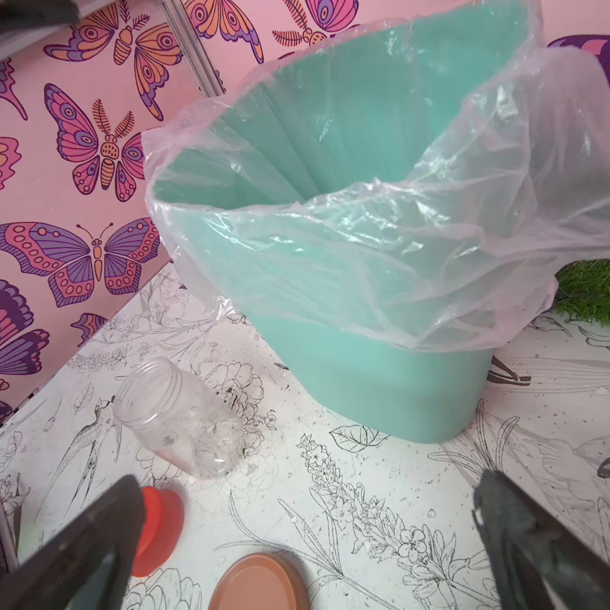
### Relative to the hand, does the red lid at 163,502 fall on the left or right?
left

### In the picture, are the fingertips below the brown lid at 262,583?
no

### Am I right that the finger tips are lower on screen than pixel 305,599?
no

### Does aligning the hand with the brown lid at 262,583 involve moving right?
no

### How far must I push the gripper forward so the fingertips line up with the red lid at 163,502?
about 16 cm

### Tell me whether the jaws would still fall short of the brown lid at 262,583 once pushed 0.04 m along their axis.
yes

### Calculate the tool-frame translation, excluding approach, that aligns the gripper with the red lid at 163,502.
left: 15 cm, down: 24 cm

